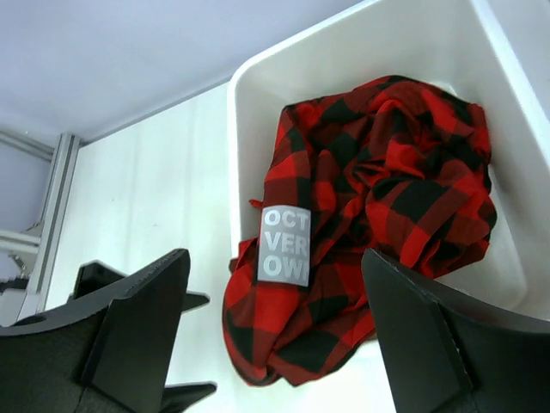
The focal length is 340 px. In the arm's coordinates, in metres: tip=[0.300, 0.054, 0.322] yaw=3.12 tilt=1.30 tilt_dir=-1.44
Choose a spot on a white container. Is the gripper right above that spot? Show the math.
White container: at (449, 43)
Where the gripper would land: (399, 313)
Gap right in the picture ≈ 0.112 m
Gap up in the picture ≈ 0.283 m
Picture right, in the arm's axes = (cos(yaw), sin(yaw)) = (cos(3.12), sin(3.12)) = (-1.000, 0.022)
Picture up, in the arm's axes = (-sin(yaw), cos(yaw)) = (-0.022, -1.000)
Move = gap right * picture right + gap up * picture up = 0.112 * (-1.000, 0.022) + 0.283 * (-0.022, -1.000) = (-0.118, -0.281) m
Goal = tip + move = (0.300, 0.054) + (-0.118, -0.281) = (0.182, -0.227) m
Length of the move = sqrt((-0.118)^2 + (-0.281)^2) = 0.305 m
Lined up (within 0.02 m)? 0.305 >= 0.02, so no
